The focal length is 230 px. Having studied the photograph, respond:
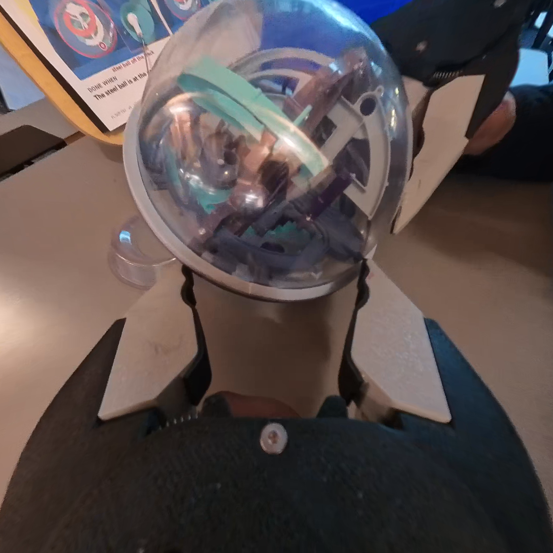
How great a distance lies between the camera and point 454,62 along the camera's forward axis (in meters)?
0.145

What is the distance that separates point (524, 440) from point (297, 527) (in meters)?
0.189

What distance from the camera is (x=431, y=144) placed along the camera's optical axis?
0.143m

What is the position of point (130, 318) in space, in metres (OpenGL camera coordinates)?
(-0.054, -0.016, -0.085)

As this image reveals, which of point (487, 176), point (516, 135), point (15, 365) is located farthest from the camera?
point (487, 176)

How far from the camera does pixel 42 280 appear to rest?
209mm

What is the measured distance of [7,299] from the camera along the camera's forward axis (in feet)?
0.656

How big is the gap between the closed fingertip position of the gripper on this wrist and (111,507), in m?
0.128

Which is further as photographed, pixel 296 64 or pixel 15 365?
pixel 15 365

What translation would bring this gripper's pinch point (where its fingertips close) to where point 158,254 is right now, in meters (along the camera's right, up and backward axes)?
(-0.113, 0.006, -0.071)

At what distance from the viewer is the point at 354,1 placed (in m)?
0.376

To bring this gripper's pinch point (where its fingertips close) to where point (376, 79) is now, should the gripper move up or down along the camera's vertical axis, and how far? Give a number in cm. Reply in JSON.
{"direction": "up", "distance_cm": 6.6}

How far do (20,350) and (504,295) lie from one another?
38.7cm

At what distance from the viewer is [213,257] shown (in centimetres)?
9.8

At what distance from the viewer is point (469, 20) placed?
0.144 metres

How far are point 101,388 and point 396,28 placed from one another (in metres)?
0.264

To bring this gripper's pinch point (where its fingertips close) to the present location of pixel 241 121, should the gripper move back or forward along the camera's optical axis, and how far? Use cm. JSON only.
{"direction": "back", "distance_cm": 6.7}

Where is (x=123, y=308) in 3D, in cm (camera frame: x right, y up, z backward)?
(-12.8, -2.6, -19.4)

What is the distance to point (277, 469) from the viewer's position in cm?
4.5

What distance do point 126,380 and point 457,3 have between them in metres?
0.271

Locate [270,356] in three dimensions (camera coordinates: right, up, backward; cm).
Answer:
(-0.4, -5.9, -17.1)

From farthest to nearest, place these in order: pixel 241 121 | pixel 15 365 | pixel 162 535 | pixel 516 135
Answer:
pixel 516 135 → pixel 15 365 → pixel 241 121 → pixel 162 535

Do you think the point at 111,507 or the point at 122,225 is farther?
the point at 122,225

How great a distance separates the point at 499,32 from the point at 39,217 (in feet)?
1.355

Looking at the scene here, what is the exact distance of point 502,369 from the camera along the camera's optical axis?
6.41 inches

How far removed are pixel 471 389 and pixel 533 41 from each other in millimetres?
2266

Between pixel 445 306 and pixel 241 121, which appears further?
pixel 445 306
